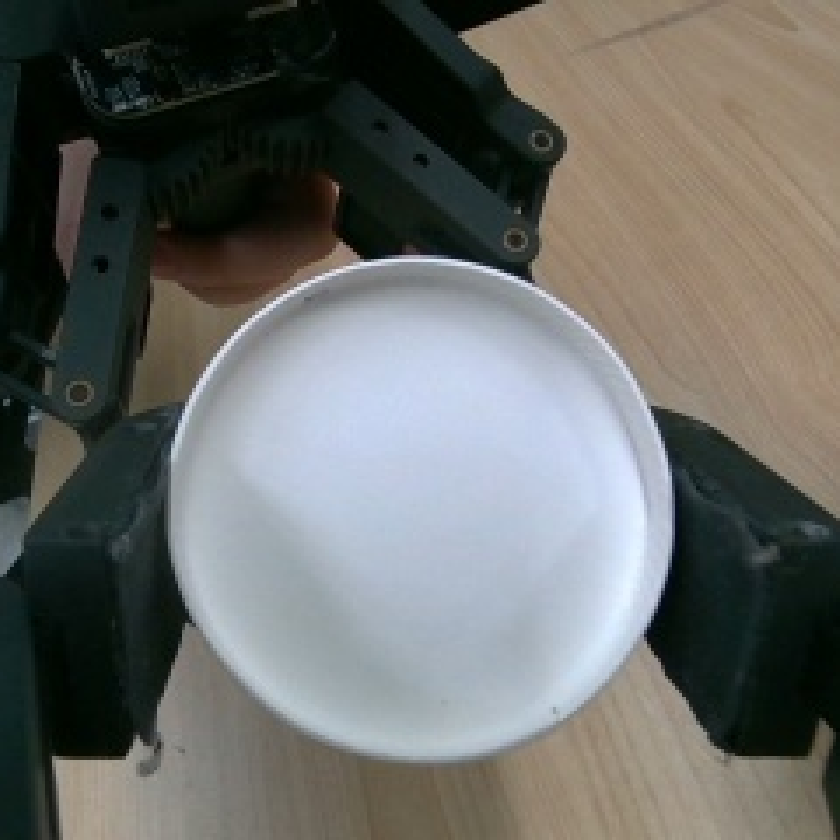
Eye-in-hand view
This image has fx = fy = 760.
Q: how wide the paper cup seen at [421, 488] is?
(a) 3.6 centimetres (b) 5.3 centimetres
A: b
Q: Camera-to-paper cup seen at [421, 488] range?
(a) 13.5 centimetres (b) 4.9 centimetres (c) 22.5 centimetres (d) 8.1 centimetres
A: d
